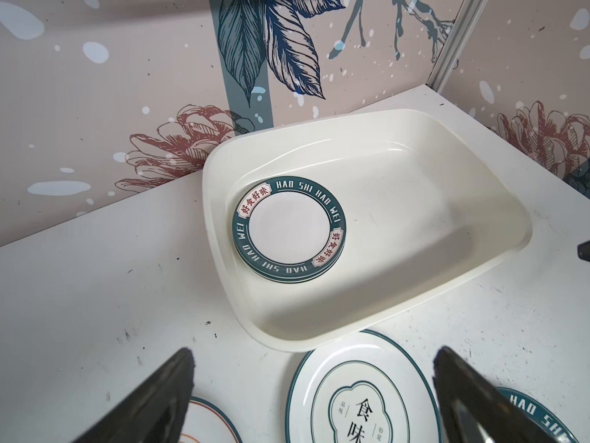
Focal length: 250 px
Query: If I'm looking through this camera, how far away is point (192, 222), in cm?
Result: 43.0
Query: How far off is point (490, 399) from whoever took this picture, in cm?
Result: 6.5
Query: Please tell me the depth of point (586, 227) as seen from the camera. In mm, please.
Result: 461
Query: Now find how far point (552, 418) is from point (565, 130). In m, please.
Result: 0.595
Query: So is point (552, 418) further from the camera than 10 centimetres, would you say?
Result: yes
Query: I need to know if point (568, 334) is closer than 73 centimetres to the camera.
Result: yes
